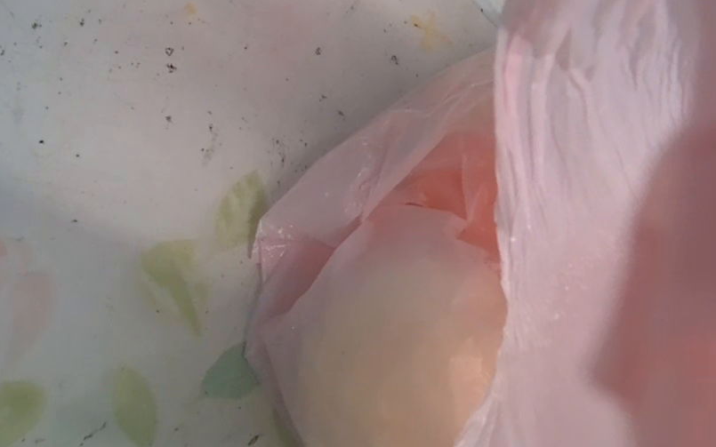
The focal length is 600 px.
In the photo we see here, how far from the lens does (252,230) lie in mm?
223

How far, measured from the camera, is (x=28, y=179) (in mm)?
199

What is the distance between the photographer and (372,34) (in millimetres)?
280

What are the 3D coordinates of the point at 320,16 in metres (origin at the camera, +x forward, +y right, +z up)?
(0.271, -0.015, 0.084)

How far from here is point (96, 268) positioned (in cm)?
19.8

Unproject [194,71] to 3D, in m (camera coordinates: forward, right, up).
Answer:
(0.236, -0.060, 0.053)

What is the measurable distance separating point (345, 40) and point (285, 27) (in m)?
0.028

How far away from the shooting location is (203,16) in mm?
246

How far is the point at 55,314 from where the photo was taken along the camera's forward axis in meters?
0.189

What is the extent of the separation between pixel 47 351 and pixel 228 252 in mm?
61

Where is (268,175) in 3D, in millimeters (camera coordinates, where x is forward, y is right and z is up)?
(233, -33, 16)

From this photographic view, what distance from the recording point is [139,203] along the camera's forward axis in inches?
8.29

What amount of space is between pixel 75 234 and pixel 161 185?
0.101 ft

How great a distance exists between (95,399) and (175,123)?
0.304 feet

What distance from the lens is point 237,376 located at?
7.99 inches

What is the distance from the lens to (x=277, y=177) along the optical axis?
23.4 cm
